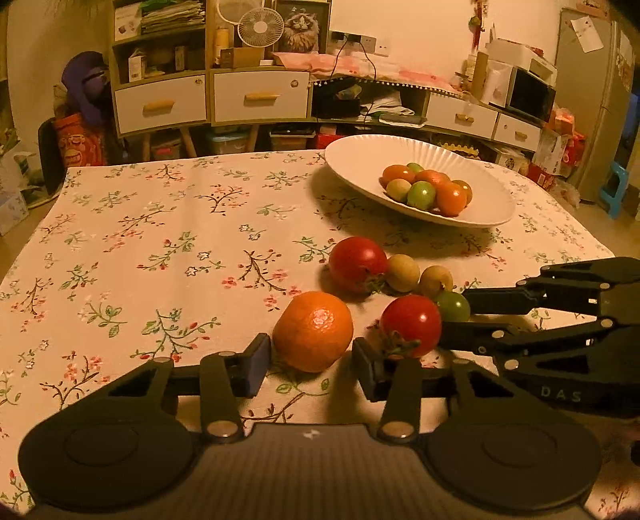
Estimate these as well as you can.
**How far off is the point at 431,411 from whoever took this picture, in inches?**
About 5.5 inches

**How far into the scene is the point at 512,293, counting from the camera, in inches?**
About 6.2 inches

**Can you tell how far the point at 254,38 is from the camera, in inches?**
About 35.5 inches

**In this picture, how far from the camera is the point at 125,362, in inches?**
About 5.7 inches

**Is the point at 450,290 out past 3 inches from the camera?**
Yes

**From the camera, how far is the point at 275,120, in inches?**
About 41.5 inches

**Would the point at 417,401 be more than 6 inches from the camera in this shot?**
No

